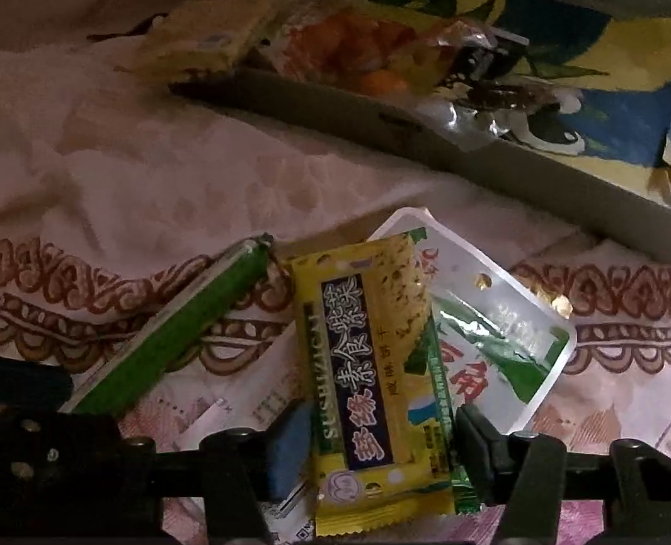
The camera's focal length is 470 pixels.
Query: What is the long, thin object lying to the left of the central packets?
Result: It is a long, narrow green-and-white item that looks like a package.
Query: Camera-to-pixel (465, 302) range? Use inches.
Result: 7
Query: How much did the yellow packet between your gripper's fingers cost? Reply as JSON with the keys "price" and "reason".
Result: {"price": null, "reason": "I can't tell what it cost from the image."}
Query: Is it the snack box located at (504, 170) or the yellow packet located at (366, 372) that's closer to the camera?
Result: yellow packet
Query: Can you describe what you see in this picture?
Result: Several packaged items lie on a patterned pinkish cloth in front of my black gripper, with an open box holding more packets behind them.
